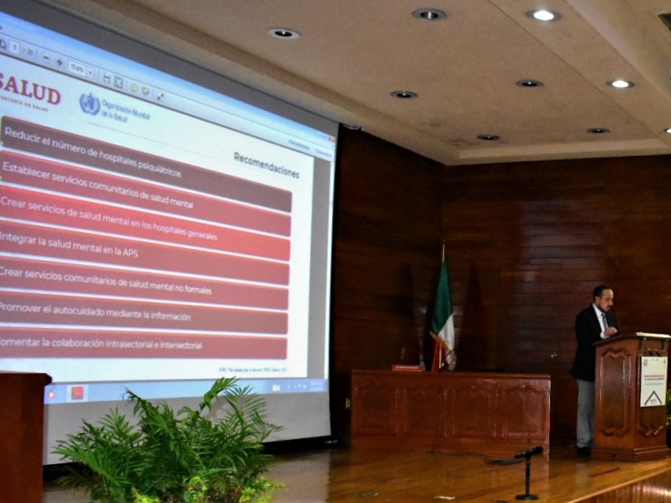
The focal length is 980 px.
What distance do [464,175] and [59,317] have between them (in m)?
5.40

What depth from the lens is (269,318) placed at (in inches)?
284

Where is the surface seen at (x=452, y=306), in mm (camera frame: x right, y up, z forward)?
(1144, -538, 9582)

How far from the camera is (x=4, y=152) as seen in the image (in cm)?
517

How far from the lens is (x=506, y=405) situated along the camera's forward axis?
25.7ft

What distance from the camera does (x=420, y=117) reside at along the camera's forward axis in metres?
8.29

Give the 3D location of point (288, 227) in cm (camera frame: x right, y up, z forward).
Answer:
(-36, 19, 745)

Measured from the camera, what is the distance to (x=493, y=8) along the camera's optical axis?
18.4ft

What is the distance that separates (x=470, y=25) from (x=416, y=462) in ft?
10.3

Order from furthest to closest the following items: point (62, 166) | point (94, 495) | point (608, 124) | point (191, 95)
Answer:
1. point (608, 124)
2. point (191, 95)
3. point (62, 166)
4. point (94, 495)

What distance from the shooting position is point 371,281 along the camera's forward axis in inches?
343

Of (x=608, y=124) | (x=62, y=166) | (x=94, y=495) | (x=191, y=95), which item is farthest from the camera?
(x=608, y=124)

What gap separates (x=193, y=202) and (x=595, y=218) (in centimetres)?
450

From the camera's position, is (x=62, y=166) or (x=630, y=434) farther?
(x=630, y=434)

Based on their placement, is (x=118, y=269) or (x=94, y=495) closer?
(x=94, y=495)

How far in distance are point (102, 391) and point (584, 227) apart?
536 centimetres

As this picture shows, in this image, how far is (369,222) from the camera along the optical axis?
870 centimetres

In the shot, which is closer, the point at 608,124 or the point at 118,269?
the point at 118,269

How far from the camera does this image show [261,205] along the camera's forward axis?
7.13 m

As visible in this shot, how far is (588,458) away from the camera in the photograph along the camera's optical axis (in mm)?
7547

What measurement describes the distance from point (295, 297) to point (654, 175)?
386cm

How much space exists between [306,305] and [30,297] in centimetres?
277

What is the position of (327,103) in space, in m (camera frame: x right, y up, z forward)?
(-0.06, 1.15, 7.56)
